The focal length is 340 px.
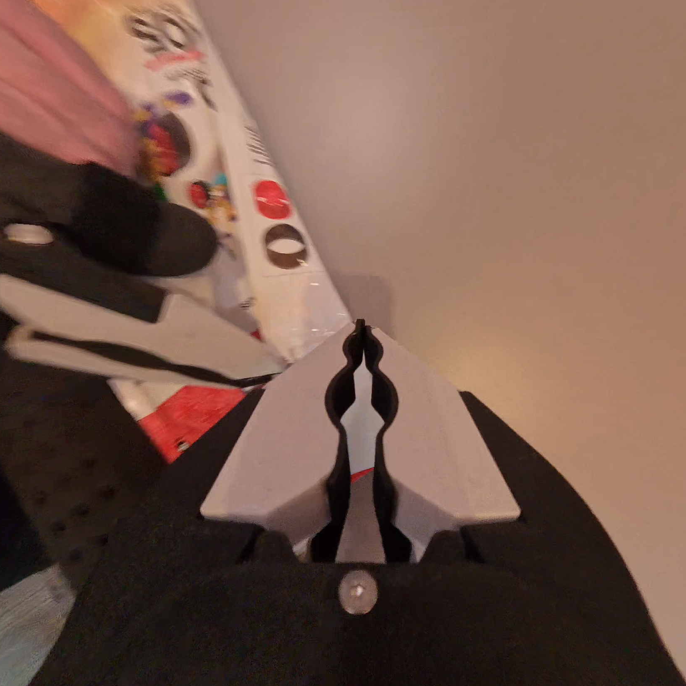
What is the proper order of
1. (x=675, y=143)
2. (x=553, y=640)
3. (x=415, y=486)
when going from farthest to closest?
1. (x=675, y=143)
2. (x=415, y=486)
3. (x=553, y=640)

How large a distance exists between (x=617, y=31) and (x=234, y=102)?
20.2 centimetres

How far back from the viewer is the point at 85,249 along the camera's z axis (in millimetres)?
115

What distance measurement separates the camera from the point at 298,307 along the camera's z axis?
17.5cm

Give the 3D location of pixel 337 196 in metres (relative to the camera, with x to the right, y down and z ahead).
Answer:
(-0.002, -0.085, 0.204)

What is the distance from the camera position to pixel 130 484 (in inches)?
8.10

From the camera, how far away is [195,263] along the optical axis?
139mm

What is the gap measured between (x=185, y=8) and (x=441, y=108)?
0.471 ft

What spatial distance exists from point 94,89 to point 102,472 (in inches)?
7.66

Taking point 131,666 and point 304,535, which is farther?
point 304,535

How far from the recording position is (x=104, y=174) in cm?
11.5

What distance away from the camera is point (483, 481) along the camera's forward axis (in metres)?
0.067

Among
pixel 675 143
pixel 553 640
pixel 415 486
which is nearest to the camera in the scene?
pixel 553 640

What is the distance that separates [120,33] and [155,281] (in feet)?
0.436

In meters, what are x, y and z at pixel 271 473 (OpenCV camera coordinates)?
(-0.015, 0.028, 0.071)

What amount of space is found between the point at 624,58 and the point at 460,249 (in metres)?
0.124

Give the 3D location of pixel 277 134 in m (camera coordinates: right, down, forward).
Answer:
(-0.038, -0.124, 0.212)

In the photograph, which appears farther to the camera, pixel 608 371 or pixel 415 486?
pixel 608 371

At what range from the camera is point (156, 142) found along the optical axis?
0.181 m

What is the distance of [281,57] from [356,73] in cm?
4.8

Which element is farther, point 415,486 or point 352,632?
point 415,486

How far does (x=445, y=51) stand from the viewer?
193 mm

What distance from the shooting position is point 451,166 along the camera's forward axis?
190 millimetres
